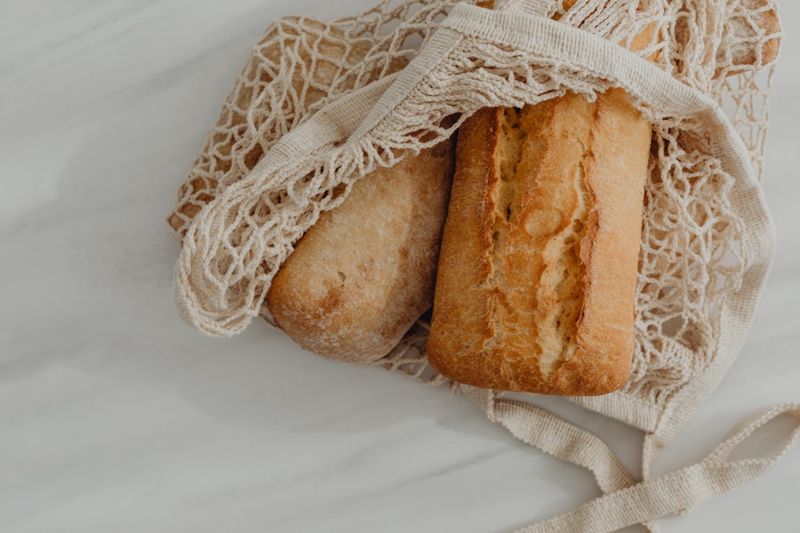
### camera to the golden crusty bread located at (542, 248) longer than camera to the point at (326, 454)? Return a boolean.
false

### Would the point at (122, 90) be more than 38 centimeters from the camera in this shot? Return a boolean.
true

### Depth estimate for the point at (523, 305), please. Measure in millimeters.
approximately 523 millimeters

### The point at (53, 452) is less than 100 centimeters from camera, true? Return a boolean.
true

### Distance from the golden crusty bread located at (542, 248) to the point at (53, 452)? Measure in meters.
approximately 0.35 meters

